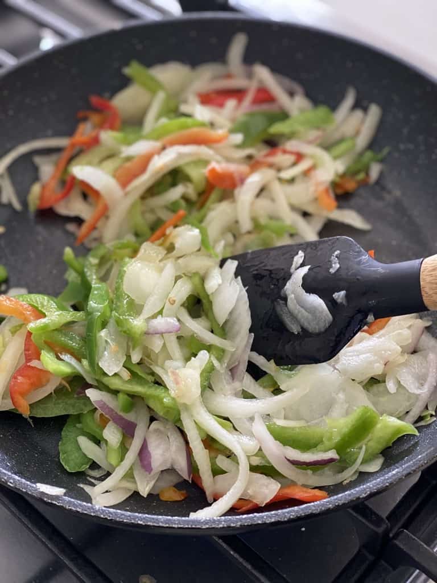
Q: How much is the width of the green pepper strip seen at <96, 321> in mm? Just the number.
A: 11
Q: How wide must the gripper open to fit around the sliced onion seen at <151, 177> in mm? Just the number.
A: 9
Q: Tell me if the spatula head would slide into a 130 millimetres opening without touching the sides. Return a boolean.
A: true
